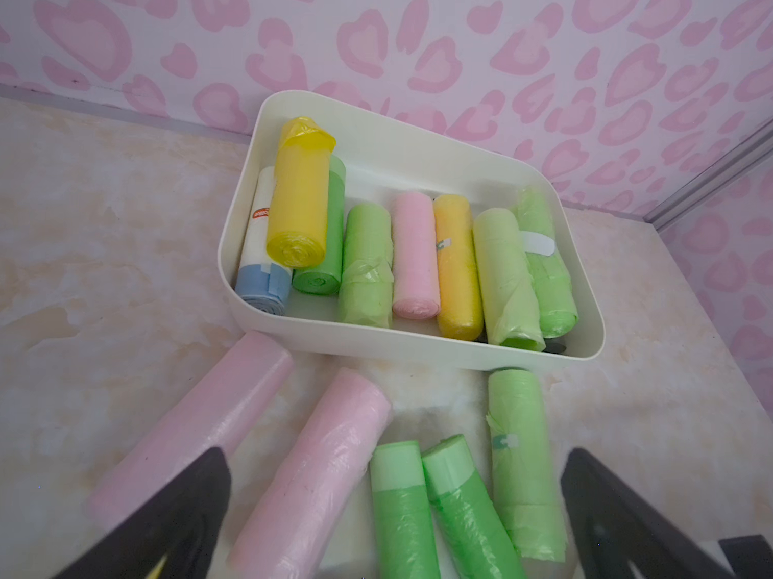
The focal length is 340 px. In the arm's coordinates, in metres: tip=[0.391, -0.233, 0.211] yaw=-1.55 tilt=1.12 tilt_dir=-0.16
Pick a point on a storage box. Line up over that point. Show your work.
Storage box: at (397, 156)
Spot straight below the gripper: (307, 503)
Gap right in the image ≈ 0.061 m
Gap up in the image ≈ 0.343 m
Image right, in the arm's axes = (cos(yaw), sin(yaw)) = (cos(-1.55), sin(-1.55)) = (0.021, -1.000)
Image up, in the arm's axes = (-sin(yaw), cos(yaw)) = (1.000, 0.021)
Move = gap right * image right + gap up * image up = 0.061 * (0.021, -1.000) + 0.343 * (1.000, 0.021) = (0.344, -0.054) m
Goal = tip + move = (0.391, -0.233) + (0.344, -0.054) = (0.735, -0.287) m
Distance to move = sqrt(0.344^2 + (-0.054)^2) = 0.348 m
Lined up before the move (within 0.02 m)? 0.348 >= 0.02, so no
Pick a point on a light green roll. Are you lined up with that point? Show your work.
Light green roll: at (523, 475)
Spot straight below the gripper: (307, 503)
Gap right in the image ≈ 0.168 m
Gap up in the image ≈ 0.020 m
Image right, in the arm's axes = (cos(yaw), sin(yaw)) = (cos(-1.55), sin(-1.55)) = (0.021, -1.000)
Image up, in the arm's axes = (-sin(yaw), cos(yaw)) = (1.000, 0.021)
Move = gap right * image right + gap up * image up = 0.168 * (0.021, -1.000) + 0.020 * (1.000, 0.021) = (0.024, -0.168) m
Goal = tip + move = (0.391, -0.233) + (0.024, -0.168) = (0.415, -0.401) m
Distance to move = sqrt(0.024^2 + (-0.168)^2) = 0.170 m
Lined up (within 0.02 m)? 0.170 >= 0.02, so no
